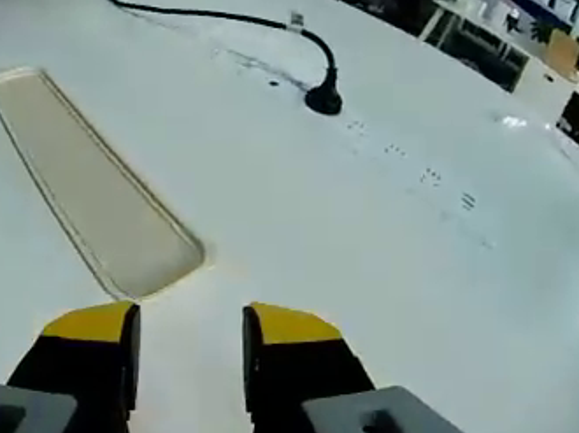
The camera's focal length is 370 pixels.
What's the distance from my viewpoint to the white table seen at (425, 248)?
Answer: ~0.252 m
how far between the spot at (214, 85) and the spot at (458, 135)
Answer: ~0.294 m
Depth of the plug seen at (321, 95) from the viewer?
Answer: ~0.334 m
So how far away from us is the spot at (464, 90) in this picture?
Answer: ~0.565 m
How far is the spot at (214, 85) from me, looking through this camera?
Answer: ~0.319 m
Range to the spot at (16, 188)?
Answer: ~0.170 m
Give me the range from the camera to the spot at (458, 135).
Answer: ~0.411 m
